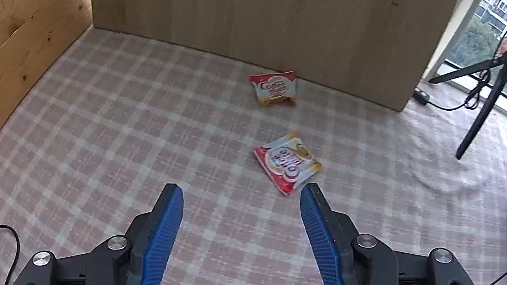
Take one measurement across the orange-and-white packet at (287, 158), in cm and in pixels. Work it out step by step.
Real span ≈ 5.3 cm
Edges: (267, 174), (305, 146)
Span in pixels = sqrt((305 - 267)^2 + (174 - 146)^2) = 47 px
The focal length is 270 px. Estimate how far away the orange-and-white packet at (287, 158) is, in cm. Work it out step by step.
Distance = focal length * real span / span in pixels = 270 * 5.3 / 47 = 30.4 cm
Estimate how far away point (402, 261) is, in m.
0.067
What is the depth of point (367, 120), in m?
0.339
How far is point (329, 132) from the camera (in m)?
0.322
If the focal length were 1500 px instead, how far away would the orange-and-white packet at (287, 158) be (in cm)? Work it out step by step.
Distance = focal length * real span / span in pixels = 1500 * 5.3 / 47 = 169.1 cm
